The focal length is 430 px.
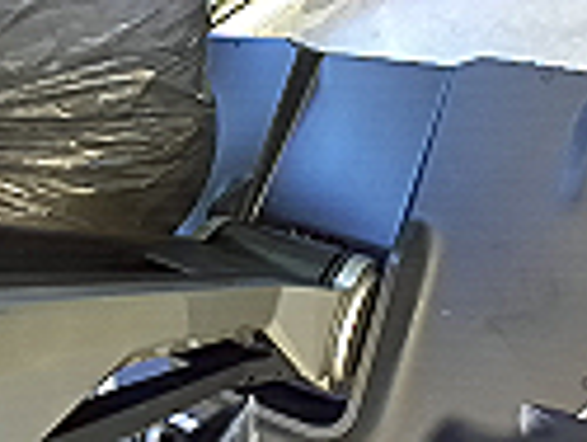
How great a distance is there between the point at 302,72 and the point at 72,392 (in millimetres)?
450

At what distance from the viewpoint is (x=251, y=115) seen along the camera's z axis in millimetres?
532

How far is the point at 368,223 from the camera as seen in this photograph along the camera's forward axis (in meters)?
0.453

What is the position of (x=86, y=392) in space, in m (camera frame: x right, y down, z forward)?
(-0.083, 0.070, 0.180)

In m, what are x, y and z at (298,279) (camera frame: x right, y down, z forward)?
(0.004, 0.043, 0.313)

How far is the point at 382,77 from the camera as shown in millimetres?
501

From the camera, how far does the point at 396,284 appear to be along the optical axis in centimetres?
38.8

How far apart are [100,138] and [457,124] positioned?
1.061 feet

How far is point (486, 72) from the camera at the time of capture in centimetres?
41.7

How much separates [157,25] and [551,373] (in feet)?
1.327

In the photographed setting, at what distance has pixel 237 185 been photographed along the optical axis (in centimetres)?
51.3

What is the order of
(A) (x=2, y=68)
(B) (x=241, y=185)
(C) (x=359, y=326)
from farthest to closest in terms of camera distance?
1. (B) (x=241, y=185)
2. (C) (x=359, y=326)
3. (A) (x=2, y=68)

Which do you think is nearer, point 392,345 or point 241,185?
point 392,345

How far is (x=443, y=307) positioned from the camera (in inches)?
15.01

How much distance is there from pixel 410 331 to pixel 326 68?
1.112 ft

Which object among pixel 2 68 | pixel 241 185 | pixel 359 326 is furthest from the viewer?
pixel 241 185

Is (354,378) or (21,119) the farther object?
(354,378)

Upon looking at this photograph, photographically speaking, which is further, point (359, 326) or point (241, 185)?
point (241, 185)

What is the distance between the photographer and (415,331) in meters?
0.384

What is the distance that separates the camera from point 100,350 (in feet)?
0.590

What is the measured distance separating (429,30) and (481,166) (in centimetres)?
43.3

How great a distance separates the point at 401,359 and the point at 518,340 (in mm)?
104

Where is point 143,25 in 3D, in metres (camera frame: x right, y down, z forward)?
(-0.092, -0.121, 0.273)
